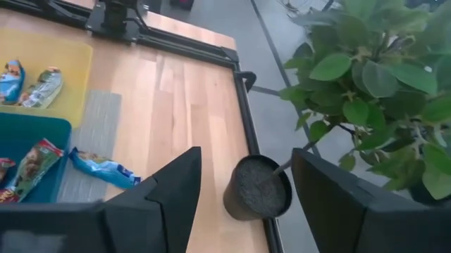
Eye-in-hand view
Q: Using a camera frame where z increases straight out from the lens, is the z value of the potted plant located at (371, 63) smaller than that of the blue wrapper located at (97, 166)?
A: Yes.
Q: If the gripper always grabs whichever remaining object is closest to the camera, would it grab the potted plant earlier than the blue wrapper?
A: Yes.
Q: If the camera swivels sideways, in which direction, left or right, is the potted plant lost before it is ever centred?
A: Left.
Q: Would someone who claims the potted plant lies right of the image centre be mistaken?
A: No.
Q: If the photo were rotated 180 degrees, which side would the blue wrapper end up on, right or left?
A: Right.
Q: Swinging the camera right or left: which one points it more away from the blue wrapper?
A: Right.
